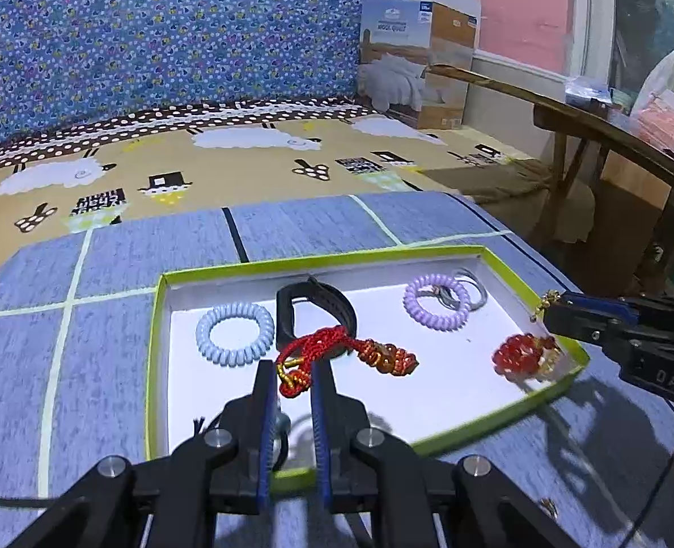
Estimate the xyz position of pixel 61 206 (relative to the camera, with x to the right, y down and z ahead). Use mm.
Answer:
(-493, -127, 479)

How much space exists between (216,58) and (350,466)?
1.38 metres

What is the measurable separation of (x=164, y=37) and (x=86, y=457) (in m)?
1.31

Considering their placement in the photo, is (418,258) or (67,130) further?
(67,130)

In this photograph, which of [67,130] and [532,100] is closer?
[532,100]

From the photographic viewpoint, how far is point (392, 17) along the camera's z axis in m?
1.08

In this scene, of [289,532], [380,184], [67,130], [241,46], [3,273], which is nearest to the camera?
[289,532]

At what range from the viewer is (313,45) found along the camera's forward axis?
1222mm

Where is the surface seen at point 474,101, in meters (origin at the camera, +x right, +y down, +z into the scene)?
(0.614, -0.735, 1.292)

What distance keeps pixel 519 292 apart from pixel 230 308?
23.5cm

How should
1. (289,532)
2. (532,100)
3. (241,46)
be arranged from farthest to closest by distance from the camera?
(241,46)
(532,100)
(289,532)

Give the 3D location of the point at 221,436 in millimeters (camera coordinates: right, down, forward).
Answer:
(-26, 37, 71)

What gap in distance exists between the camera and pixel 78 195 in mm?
519

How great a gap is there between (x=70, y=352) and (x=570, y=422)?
1.168 feet

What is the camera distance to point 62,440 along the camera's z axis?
0.439 ft

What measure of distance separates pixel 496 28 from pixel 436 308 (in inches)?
58.28

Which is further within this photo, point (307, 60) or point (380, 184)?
point (307, 60)

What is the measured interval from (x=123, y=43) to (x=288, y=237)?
114.9 centimetres

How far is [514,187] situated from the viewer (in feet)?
2.52

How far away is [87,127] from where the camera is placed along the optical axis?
2.976 ft

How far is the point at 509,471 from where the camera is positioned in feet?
0.54

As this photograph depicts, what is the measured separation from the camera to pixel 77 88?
0.84m

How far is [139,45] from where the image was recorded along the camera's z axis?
0.89m
